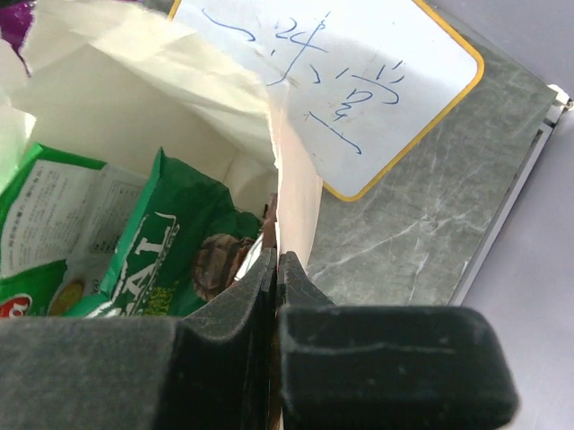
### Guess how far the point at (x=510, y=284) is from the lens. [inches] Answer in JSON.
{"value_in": 18.4}

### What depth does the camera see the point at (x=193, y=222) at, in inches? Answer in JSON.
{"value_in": 10.9}

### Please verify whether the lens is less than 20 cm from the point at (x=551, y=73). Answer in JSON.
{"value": false}

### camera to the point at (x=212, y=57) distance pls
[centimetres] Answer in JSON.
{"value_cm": 17.3}

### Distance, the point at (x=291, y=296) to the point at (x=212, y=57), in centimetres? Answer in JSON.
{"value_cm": 13.4}

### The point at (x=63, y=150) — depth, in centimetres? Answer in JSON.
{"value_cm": 21.6}

